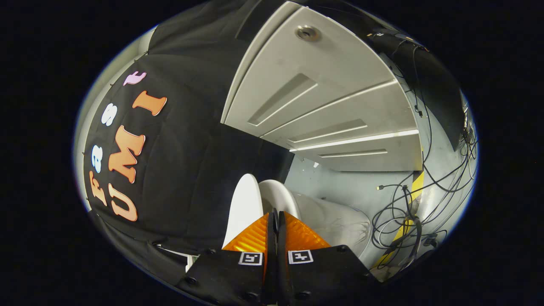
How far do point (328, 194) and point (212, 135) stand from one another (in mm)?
880

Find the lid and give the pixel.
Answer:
(244,204)

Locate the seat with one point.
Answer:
(278, 196)

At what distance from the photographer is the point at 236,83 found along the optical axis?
18.5 cm

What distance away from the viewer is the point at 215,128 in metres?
0.91

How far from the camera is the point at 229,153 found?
992 mm

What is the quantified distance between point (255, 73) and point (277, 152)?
1.06 meters

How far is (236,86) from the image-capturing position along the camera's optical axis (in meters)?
0.19

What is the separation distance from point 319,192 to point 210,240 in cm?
113.6

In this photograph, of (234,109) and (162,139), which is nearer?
(234,109)

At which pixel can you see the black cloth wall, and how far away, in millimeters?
[191, 170], 861 millimeters

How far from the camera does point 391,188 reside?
422 mm

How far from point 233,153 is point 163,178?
594 mm

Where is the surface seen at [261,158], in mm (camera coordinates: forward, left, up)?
(1139, 123, 0)

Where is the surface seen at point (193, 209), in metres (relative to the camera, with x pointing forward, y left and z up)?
(0.900, 0.658, -0.466)

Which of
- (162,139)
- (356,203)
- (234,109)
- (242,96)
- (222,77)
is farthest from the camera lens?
(222,77)

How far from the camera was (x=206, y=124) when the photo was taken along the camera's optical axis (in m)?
0.88

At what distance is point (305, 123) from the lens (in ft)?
0.87

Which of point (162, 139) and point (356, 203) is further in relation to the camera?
point (162, 139)

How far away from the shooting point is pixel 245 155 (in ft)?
3.49
